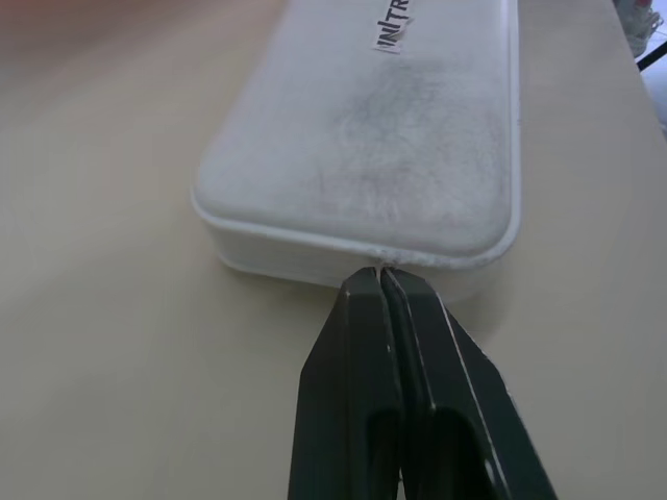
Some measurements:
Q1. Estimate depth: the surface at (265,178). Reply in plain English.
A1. The surface at (265,178) sits 4.2 inches from the camera.

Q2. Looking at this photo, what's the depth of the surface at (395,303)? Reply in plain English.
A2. The picture puts the surface at (395,303) at a depth of 2.9 inches.

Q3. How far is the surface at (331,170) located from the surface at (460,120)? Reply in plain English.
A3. The surface at (460,120) lies at a distance from the surface at (331,170) of about 1.6 inches.

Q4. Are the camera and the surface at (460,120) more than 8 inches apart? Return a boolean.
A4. false

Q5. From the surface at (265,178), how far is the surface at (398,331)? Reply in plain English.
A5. Going straight from the surface at (265,178) to the surface at (398,331) covers 2.3 inches.

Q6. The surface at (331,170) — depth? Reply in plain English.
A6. From the lens, the surface at (331,170) is about 4.3 inches away.

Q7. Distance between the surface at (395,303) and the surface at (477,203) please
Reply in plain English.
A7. The real-world distance between the surface at (395,303) and the surface at (477,203) is approximately 1.7 inches.

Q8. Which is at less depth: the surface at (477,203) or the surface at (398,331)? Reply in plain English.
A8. Of the surface at (398,331) and the surface at (477,203), the one nearer the lens is the surface at (398,331).

